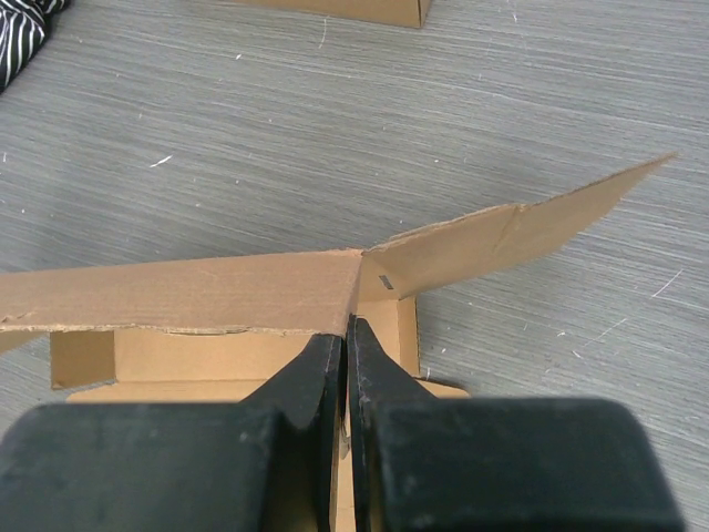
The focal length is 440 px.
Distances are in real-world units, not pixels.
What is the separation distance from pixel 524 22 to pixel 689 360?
11.39 inches

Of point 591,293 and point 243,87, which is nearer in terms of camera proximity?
point 591,293

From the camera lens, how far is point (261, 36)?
1.334ft

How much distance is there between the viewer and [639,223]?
0.32m

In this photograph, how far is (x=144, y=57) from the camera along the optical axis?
0.43m

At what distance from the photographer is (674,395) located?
0.30 m

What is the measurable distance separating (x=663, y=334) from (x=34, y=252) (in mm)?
550

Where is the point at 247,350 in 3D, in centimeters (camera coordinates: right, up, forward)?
(-8.6, -6.8, 37.0)

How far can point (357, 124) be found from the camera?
1.229 feet

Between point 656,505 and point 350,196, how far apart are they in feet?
1.14

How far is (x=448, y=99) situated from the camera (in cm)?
36.1

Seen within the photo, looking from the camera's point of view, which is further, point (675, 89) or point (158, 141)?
point (158, 141)

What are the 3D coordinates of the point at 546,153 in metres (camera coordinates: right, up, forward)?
(0.155, 0.092, 0.339)

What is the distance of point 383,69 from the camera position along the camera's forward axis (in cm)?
37.7

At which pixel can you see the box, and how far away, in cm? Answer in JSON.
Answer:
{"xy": [199, 294], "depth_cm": 15.0}

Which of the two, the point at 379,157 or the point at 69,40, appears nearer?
the point at 379,157

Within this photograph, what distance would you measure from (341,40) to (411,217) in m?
0.18

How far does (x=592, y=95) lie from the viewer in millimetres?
338
